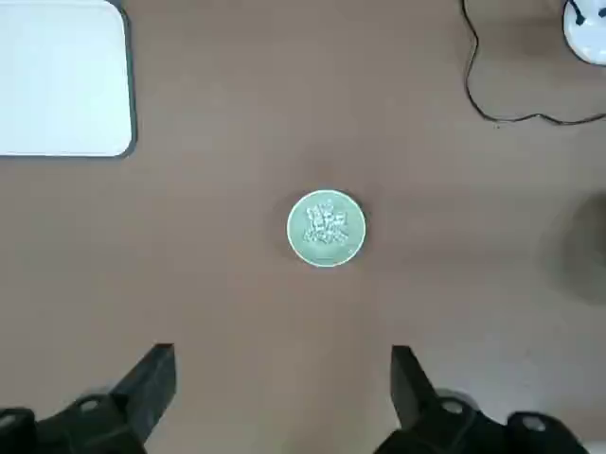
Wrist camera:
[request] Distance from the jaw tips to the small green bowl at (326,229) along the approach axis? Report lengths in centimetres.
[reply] 44
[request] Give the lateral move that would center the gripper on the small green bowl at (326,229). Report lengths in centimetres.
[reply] right: 4
